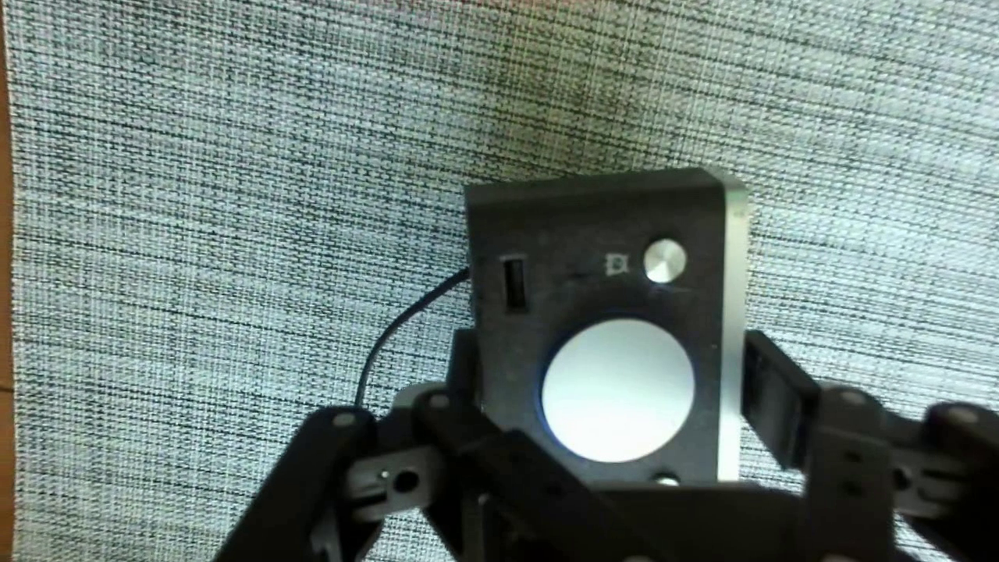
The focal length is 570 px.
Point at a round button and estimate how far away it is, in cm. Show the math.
Pixel: (619, 377)
Edges: (542, 390), (694, 390)
Span in the image = 694 - 542 = 152 px
Real span ~ 3.9 cm
Depth = focal length * real span / span in the image = 570 * 3.9 / 152 = 14.6 cm
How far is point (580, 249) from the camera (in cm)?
14.1
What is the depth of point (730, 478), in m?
0.156
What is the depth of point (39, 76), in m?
0.196
